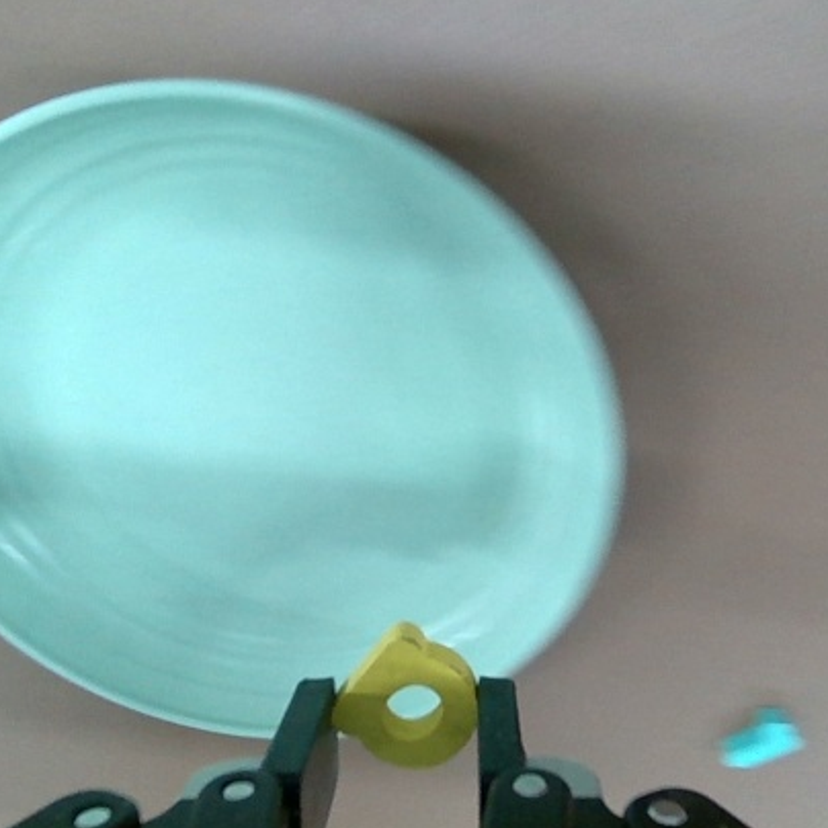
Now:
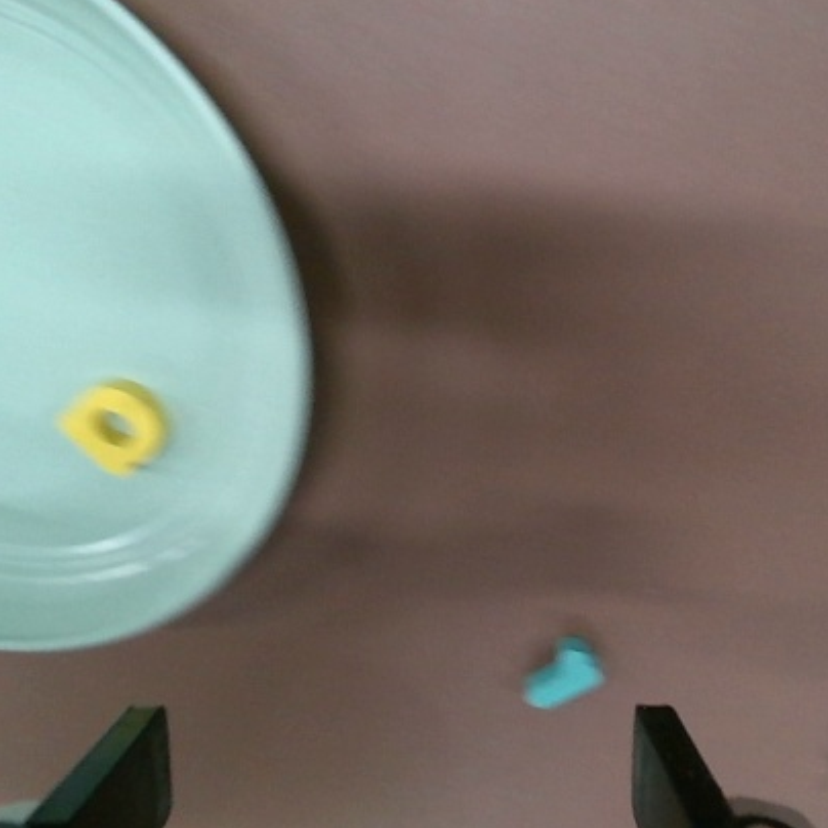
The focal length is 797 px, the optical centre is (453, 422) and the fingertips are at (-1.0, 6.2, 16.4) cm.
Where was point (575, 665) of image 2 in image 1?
[773, 733]
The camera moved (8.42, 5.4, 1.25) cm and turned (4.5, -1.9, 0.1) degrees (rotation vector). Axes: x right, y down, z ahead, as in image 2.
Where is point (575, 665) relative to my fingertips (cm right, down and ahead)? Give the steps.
In image 1: (773, 733)
Lens distortion: small
With the camera's turn undone = (773, 733) rotated by (-4.5, 1.9, -0.1) degrees = (817, 812)
Parallax in x = 817 − 575 = 242 px
Pixels from centre = 817 − 453 = 364 px
Depth = (focal length × move right − pixels from centre × move ahead) ÷ parallax = (797 × 8.42 − 364 × 1.25) ÷ 242 = (6710.74 − 455) ÷ 242 = 6255.74 ÷ 242 = 25.9 cm
Right of the camera = (x − centre x) × depth ÷ focal length = (575 − 453) × 25.9 ÷ 797 = 4.0 cm
Down from the camera = (y − centre y) × depth ÷ focal length = (665 − 422) × 25.9 ÷ 797 = 7.9 cm
From the fingertips = (right, down, depth) − fingertips = (4.0, 7.9, 25.9) − (-1.0, 6.2, 16.4) = (5.0, 1.7, 9.5) cm
Between the fingers? no
